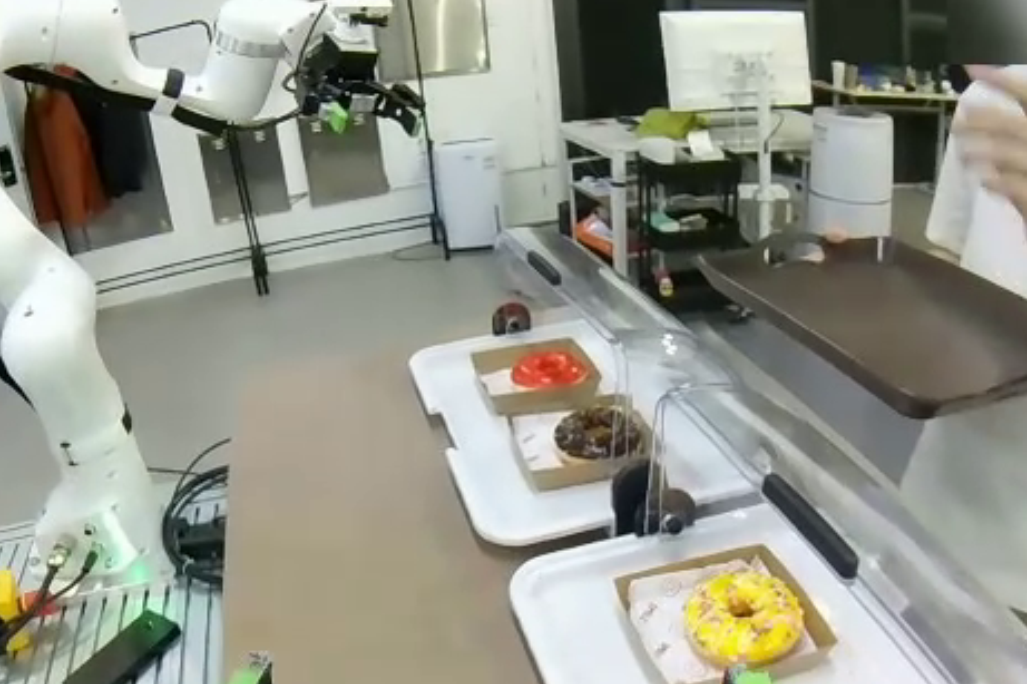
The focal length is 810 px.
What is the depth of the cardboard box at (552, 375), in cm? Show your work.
Actual size ≈ 14.3 cm
Endpoints: (479, 386), (598, 369)
Size in the image = √((598 - 479)² + (386 - 369)²) = 120 px
Depth = focal length · actual size / size in the image = 810 · 14.3 / 120 = 96.5 cm
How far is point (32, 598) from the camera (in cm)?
91.0
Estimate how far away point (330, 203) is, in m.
3.882
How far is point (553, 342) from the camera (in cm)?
102.3
